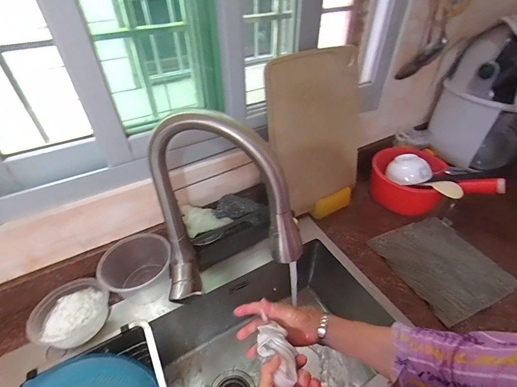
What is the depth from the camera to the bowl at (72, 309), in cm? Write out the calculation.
Edges: (30, 314), (109, 314)
True span parallel to the image plane ≈ 15.5 cm
Span in pixels = 109 − 30 = 79 px
Focal length ≈ 280 px
Depth = focal length × true span ÷ span in pixels = 280 × 15.5 ÷ 79 = 54.9 cm
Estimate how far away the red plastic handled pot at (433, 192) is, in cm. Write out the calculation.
Edges: (371, 161), (505, 192)
True span parallel to the image plane ≈ 38.6 cm
Span in pixels = √((505 − 371)² + (192 − 161)²) = 138 px
Depth = focal length × true span ÷ span in pixels = 280 × 38.6 ÷ 138 = 78.3 cm
